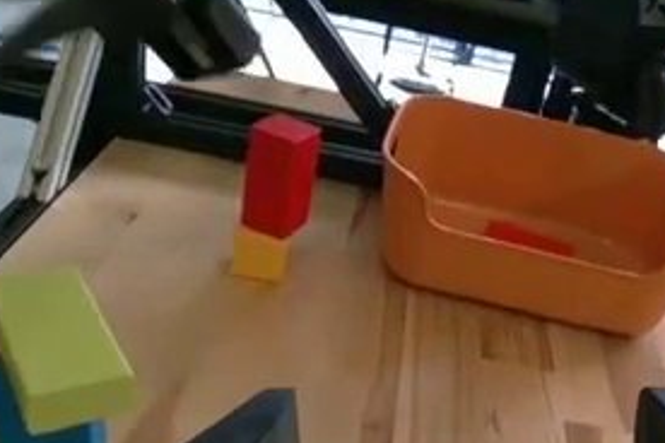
If a robot misplaced the lime-green bar at [63, 359] onto the red block at [283, 138]'s location, which direction in the image fixes it, right or left? Format: JSON Answer: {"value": "left"}
For someone standing behind the camera and looking the same way, is the lime-green bar at [63, 359] to their right or left? Format: JSON Answer: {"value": "left"}
